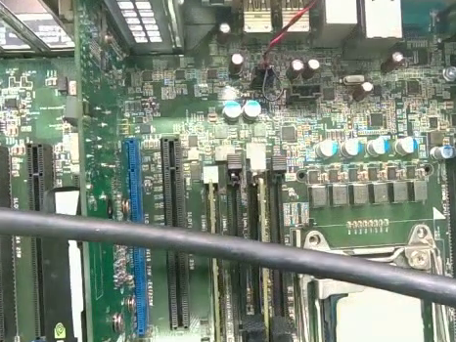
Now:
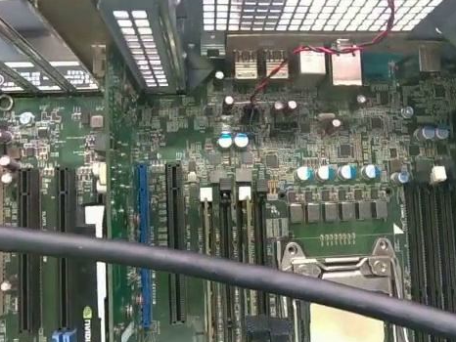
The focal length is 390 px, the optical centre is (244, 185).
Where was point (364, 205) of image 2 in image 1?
[399, 186]
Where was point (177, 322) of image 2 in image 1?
[179, 328]
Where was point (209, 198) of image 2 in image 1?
[215, 179]
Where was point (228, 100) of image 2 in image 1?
[236, 59]
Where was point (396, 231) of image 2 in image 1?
[437, 216]
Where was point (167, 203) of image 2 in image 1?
[164, 186]
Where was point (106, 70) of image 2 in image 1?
[75, 11]
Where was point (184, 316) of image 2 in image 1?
[187, 319]
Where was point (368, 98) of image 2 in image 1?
[404, 56]
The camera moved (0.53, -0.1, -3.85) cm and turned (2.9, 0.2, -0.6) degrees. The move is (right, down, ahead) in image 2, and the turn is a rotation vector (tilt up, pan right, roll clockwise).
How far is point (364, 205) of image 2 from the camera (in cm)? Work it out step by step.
In image 1: (399, 186)
Lens distortion: small
With the camera's turn undone = (399, 186) rotated by (-2.9, -0.2, 0.6) degrees = (398, 207)
Shift in x = 398 - 364 = 34 px
Pixels from centre = 398 - 244 = 154 px
Depth = (focal length * move right - pixels from centre * move ahead) / shift = (390 * 0.53 - 154 * (-3.85)) / 34 = (206.7 - (-592.9)) / 34 = 799.6 / 34 = 23.5 cm
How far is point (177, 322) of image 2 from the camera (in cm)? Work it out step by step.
In image 1: (179, 328)
Lens distortion: small
With the camera's turn undone = (179, 328) rotated by (-2.9, -0.2, 0.6) degrees = (175, 350)
Shift in y = 350 - 322 = 28 px
Pixels from centre = 350 - 185 = 165 px
Depth = (focal length * move down - pixels from centre * move ahead) / shift = (390 * (-0.1) - 165 * (-3.85)) / 28 = (-39 - (-635.25)) / 28 = 596.25 / 28 = 21.3 cm
